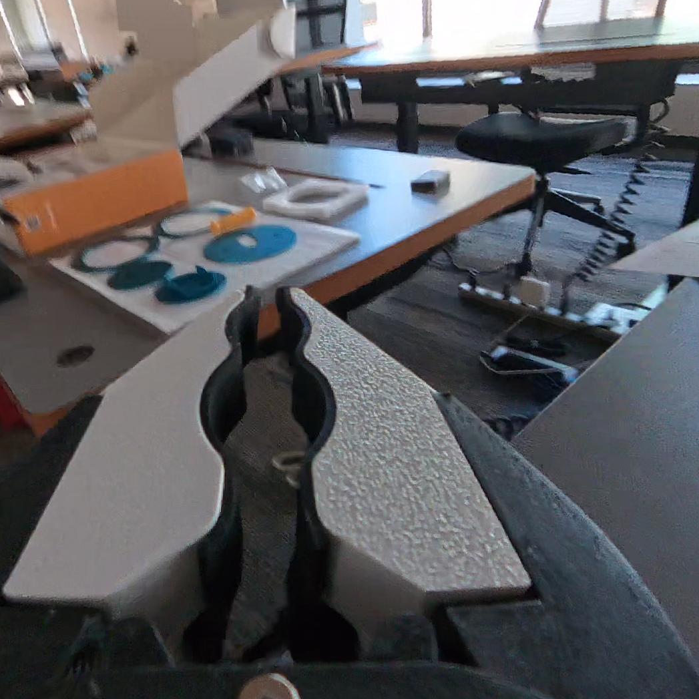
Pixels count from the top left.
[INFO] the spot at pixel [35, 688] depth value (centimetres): 5.1
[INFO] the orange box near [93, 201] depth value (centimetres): 74.7
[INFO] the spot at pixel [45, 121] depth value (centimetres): 158.9
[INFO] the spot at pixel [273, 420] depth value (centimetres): 146.3
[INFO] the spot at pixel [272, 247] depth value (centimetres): 64.4
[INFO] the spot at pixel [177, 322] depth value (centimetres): 50.4
